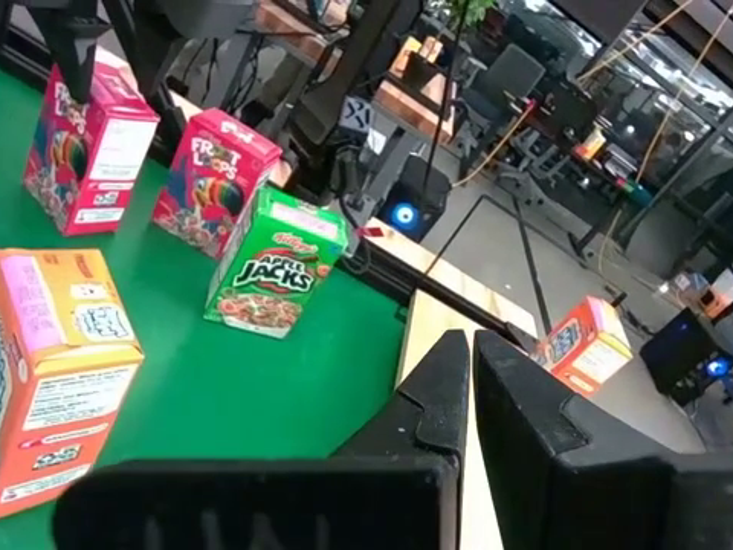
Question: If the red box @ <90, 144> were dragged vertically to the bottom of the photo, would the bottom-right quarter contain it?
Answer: no

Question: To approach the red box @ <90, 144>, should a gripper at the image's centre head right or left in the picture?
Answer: left

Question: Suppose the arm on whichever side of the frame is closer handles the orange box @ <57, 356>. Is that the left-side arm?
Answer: yes

